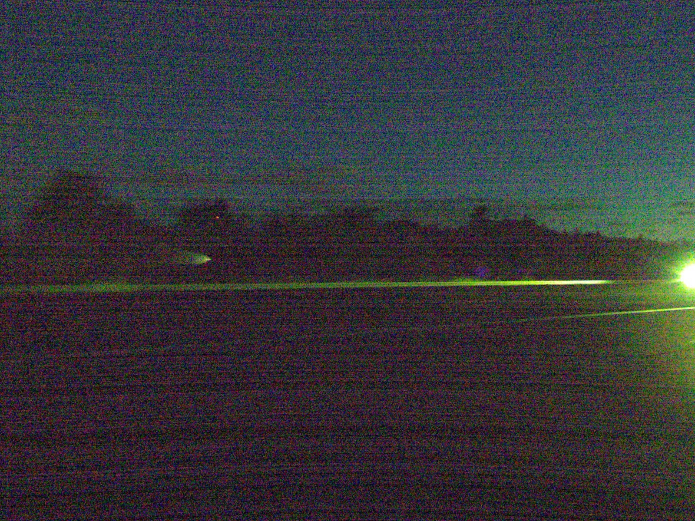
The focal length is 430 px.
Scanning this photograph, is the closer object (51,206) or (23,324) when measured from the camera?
(23,324)

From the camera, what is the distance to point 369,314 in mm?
11366

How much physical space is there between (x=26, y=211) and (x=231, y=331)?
75939mm

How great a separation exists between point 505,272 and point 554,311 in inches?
1277

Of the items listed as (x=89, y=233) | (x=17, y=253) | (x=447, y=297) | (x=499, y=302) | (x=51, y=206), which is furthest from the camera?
(x=51, y=206)

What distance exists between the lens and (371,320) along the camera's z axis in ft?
35.3

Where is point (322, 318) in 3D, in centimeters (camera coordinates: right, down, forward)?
(-62, 140, 1076)

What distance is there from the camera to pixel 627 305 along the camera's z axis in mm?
15849

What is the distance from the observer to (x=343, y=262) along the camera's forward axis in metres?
36.0

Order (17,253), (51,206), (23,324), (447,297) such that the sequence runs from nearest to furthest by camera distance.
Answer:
(23,324) → (447,297) → (17,253) → (51,206)

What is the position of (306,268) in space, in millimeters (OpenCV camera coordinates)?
(-3255, 675, 34528)

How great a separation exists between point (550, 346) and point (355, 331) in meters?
3.75

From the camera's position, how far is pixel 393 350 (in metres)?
7.08

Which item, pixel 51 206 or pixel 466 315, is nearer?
pixel 466 315

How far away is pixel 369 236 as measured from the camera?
1467 inches

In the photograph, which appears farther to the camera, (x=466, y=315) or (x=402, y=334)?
(x=466, y=315)

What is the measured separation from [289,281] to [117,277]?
36.7 ft

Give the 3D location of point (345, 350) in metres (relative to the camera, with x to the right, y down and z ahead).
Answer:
(-0.02, 1.44, 7.10)

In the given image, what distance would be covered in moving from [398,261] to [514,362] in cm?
3299

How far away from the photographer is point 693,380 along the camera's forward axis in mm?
5355

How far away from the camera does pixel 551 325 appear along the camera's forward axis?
1021 cm

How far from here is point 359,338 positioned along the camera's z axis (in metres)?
8.30

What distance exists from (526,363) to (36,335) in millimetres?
8582
